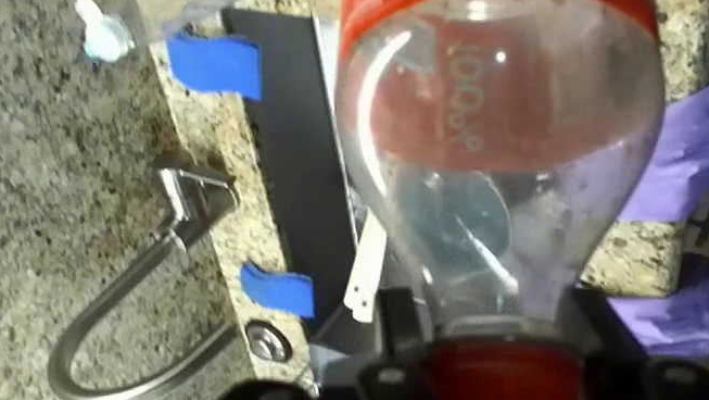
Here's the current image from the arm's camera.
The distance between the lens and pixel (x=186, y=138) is 100 cm.
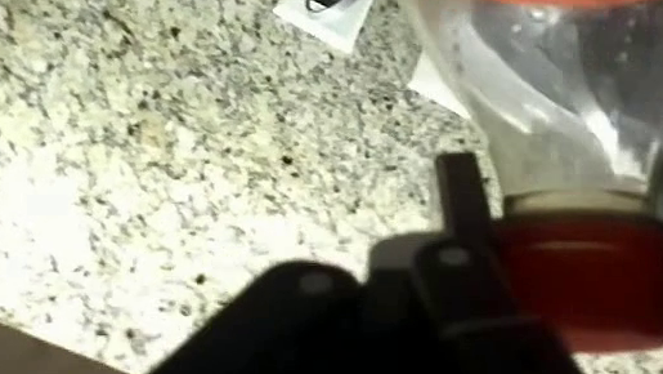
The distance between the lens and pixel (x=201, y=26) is 73 cm.
